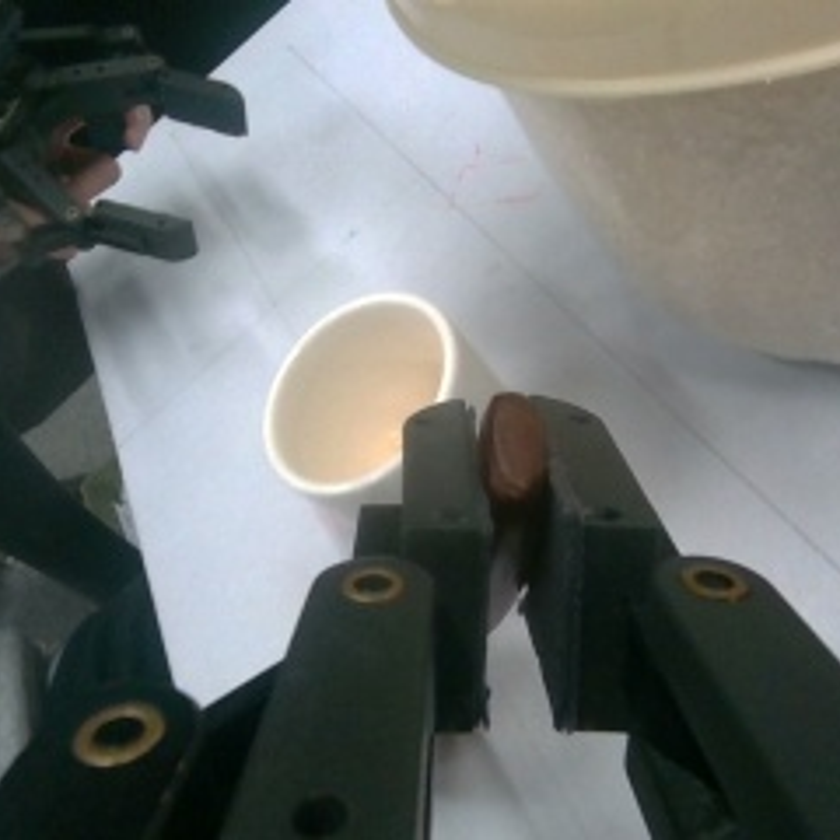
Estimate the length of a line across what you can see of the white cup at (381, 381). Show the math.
True size ≈ 6.2 cm
Endpoints: (289, 485), (443, 314)
Apparent size = √((443 − 289)² + (485 − 314)²) = 230 px
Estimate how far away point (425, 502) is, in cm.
8.4
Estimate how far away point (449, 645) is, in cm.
8.0
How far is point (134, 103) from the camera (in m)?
0.345
